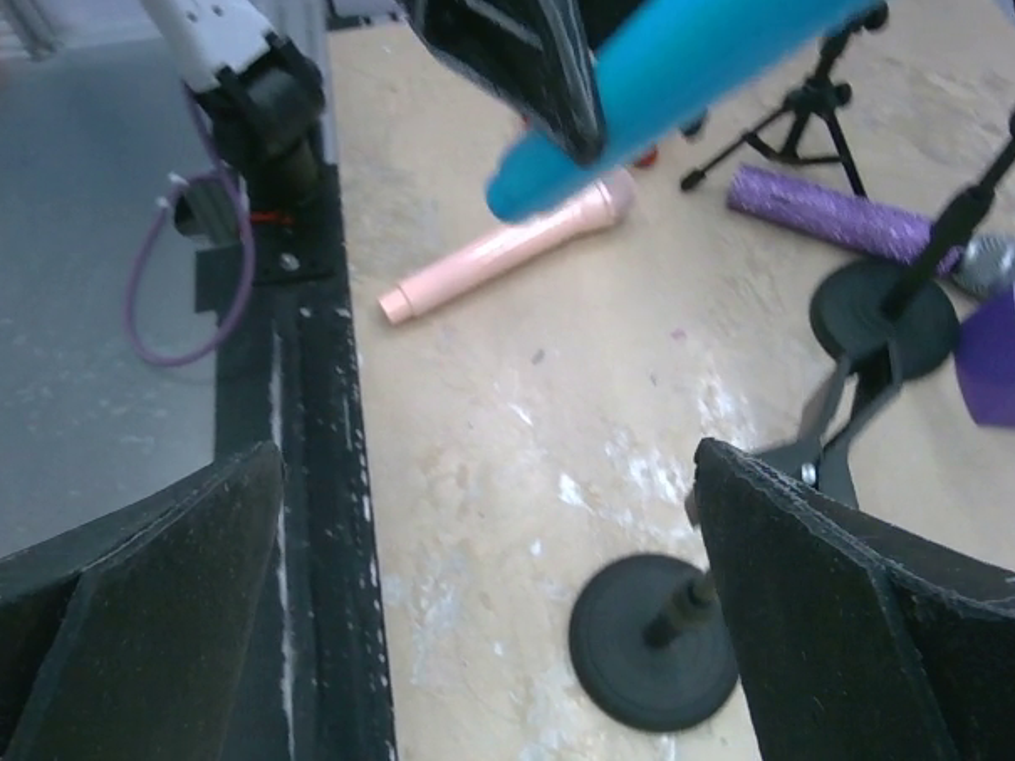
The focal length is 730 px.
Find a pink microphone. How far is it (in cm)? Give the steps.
Pixel: (423, 295)
Opposite edges: (383, 310), (635, 188)
Size in pixels = sqrt((635 - 383)^2 + (310 - 188)^2) = 280 px
True size: about 23.1 cm
Depth = focal length * true size / size in pixels = 730 * 23.1 / 280 = 60.2 cm
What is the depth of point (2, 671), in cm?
6.1
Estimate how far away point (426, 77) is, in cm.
73.2
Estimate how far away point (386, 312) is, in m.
0.57
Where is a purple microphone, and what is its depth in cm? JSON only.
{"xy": [853, 223], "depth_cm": 58.2}
